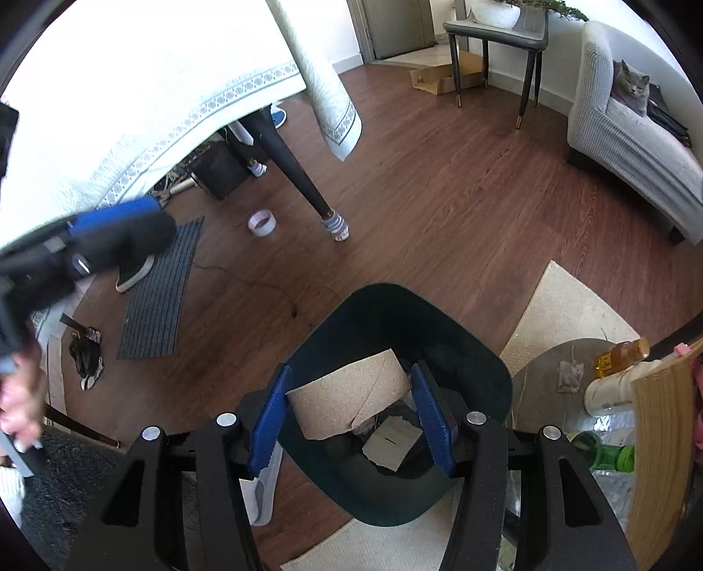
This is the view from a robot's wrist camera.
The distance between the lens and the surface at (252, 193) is 91.5 cm.
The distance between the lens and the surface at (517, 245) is 59.3 cm.
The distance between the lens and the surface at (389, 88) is 115.2 cm.
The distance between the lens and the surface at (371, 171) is 82.4 cm.
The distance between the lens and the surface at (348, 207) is 76.7 cm.
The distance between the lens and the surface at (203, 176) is 83.0 cm.
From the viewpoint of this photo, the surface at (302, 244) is 74.0 cm away.
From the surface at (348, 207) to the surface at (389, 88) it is 98.8 cm.
